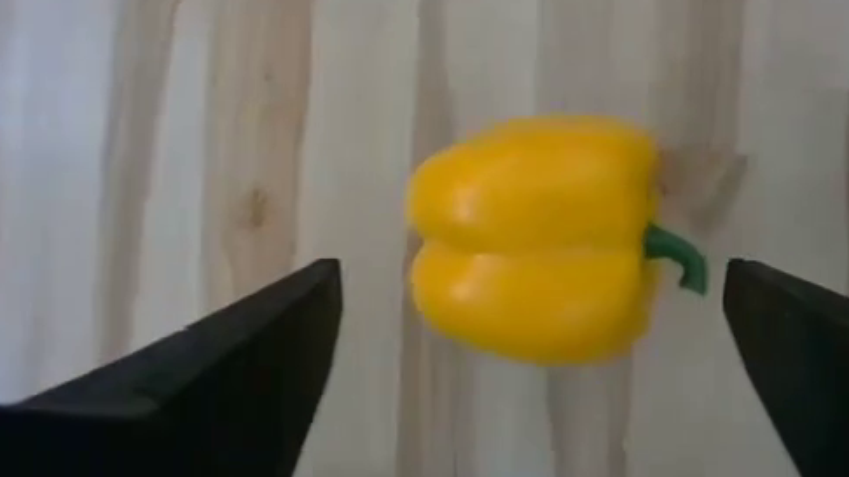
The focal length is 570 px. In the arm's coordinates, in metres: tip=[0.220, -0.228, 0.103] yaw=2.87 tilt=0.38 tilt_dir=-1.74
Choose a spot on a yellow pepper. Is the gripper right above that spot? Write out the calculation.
Yellow pepper: pixel (533, 198)
Where the gripper would land: (530, 259)
Gap right in the image ≈ 0.002 m
Gap up in the image ≈ 0.016 m
Image right, in the arm's axes = (cos(yaw), sin(yaw)) = (cos(2.87), sin(2.87)) = (-0.963, 0.268)
Image up, in the arm's axes = (-sin(yaw), cos(yaw)) = (-0.268, -0.963)
Move = gap right × image right + gap up × image up = 0.002 × (-0.963, 0.268) + 0.016 × (-0.268, -0.963) = (-0.006, -0.015) m
Goal = tip + move = (0.220, -0.228) + (-0.006, -0.015) = (0.214, -0.243) m
Length of the move = √((-0.006)² + (-0.015)²) = 0.016 m
Lined up (within 0.02 m)? 0.016 < 0.02, so yes
